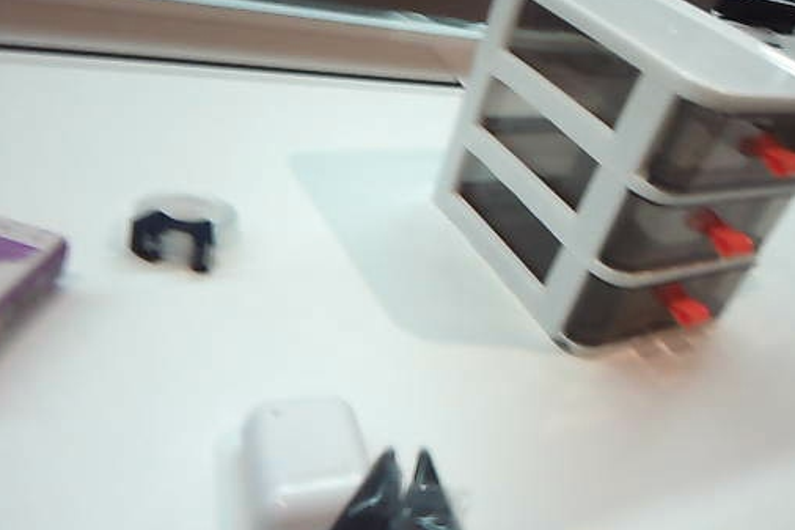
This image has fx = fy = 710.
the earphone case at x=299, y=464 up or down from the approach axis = down
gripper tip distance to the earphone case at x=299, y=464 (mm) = 167
